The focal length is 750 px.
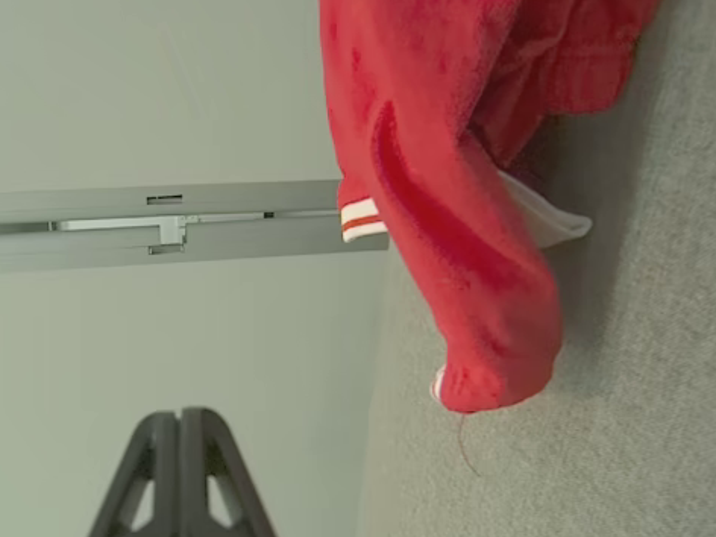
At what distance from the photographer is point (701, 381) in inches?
7.44

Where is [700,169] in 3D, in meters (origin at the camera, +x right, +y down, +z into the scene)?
(0.074, -0.021, 0.194)

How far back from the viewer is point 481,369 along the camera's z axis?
0.221m

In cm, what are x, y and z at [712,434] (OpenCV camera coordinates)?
(7.6, 3.7, 18.5)

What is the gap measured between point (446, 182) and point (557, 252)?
0.182 feet

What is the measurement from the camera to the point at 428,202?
0.216 metres

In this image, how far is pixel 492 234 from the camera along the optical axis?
210mm

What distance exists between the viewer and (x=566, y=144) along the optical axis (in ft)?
0.786

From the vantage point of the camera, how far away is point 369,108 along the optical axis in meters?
0.221

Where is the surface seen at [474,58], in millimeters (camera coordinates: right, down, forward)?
(25, -47, 190)

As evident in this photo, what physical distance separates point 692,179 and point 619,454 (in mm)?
71

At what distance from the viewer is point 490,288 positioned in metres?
0.216

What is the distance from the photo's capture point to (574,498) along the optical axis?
232 millimetres

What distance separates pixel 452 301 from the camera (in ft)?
0.718
